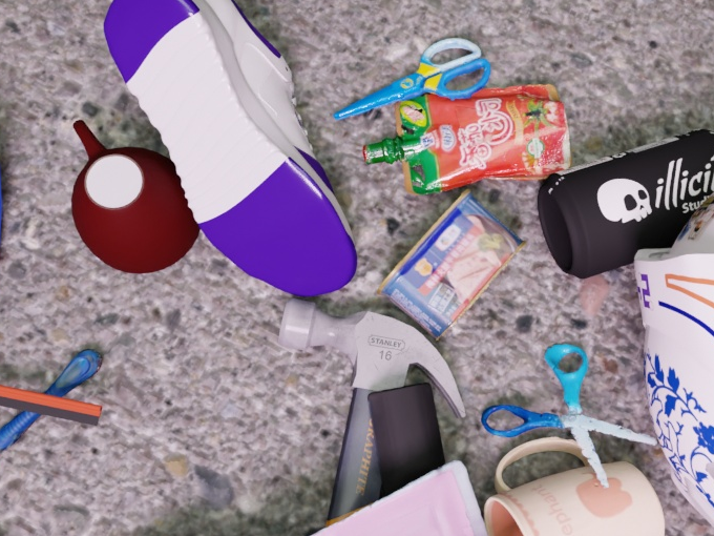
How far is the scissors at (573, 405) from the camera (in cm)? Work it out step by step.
Edges: (553, 344), (650, 444)
Actual size across the line of sight ≈ 9.7 cm
Size in the image = √((650 − 553)² + (444 − 344)²) = 139 px
Focal length ≈ 960 px
Depth = focal length × actual size / size in the image = 960 × 9.7 / 139 = 67.0 cm
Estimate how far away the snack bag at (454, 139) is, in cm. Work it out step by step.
Edges: (362, 152), (568, 125)
Actual size across the line of sight ≈ 15.8 cm
Size in the image = √((568 − 362)² + (152 − 125)²) = 208 px
Depth = focal length × actual size / size in the image = 960 × 15.8 / 208 = 72.9 cm
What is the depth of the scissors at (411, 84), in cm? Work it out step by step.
Edges: (336, 112), (484, 86)
Actual size across the line of sight ≈ 11.4 cm
Size in the image = √((484 − 336)² + (112 − 86)²) = 150 px
Depth = focal length × actual size / size in the image = 960 × 11.4 / 150 = 73.0 cm
